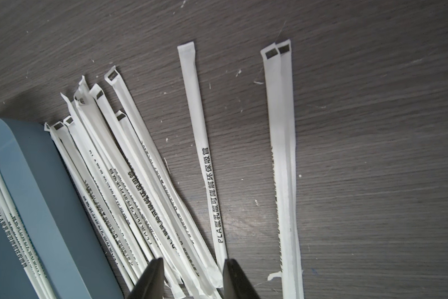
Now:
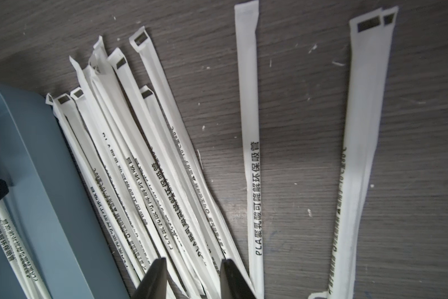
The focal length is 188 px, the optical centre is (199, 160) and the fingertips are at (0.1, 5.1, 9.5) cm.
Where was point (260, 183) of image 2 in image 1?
[214, 181]
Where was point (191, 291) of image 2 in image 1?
[171, 281]
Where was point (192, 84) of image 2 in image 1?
[154, 106]
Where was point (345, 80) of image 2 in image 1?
[265, 94]
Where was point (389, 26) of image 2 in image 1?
[286, 54]
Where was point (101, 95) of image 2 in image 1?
[86, 120]
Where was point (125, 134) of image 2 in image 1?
[106, 150]
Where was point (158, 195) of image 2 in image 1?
[134, 197]
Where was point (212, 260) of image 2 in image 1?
[183, 250]
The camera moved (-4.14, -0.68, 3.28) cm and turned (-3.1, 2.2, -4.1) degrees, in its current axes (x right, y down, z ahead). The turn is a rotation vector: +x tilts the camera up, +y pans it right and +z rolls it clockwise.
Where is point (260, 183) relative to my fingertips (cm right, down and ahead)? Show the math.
Same point in image 1: (214, 181)
Lens distortion: small
With the camera's turn undone = (214, 181) rotated by (3.1, -2.2, 4.1) degrees = (206, 171)
Disparity in x = 206 - 260 = -54 px
Pixels from centre = 206 - 199 = 7 px
Depth = (focal length * move right - pixels from centre * move ahead) / disparity = (188 * (-4.14) - 7 * 3.28) / (-54) = (-778.32 - 22.96) / (-54) = -801.28 / (-54) = 14.8 cm
Right of the camera = (x - centre x) * depth / focal length = (260 - 199) * 14.8 / 188 = 4.8 cm
Down from the camera = (y - centre y) * depth / focal length = (183 - 160) * 14.8 / 188 = 1.8 cm
From the fingertips = (right, down, depth) - fingertips = (4.8, 1.8, 14.8) - (0.1, 5.1, 9.5) = (4.7, -3.3, 5.3) cm
Is that point where the fingertips would close? no
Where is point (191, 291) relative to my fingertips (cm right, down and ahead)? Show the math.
Same point in image 1: (171, 281)
Lens distortion: small
With the camera's turn undone = (171, 281) rotated by (3.1, -2.2, 4.1) degrees = (157, 265)
Disparity in x = 157 - 191 = -34 px
Pixels from centre = 157 - 199 = -42 px
Depth = (focal length * move right - pixels from centre * move ahead) / disparity = (188 * (-4.14) - (-42) * 3.28) / (-34) = (-778.32 - (-137.76)) / (-34) = -640.56 / (-34) = 18.8 cm
Right of the camera ≈ -0.7 cm
Down from the camera ≈ 12.3 cm
From the fingertips = (right, down, depth) - fingertips = (-0.7, 12.3, 18.8) - (0.1, 5.1, 9.5) = (-0.8, 7.2, 9.3) cm
Is that point where the fingertips would close? no
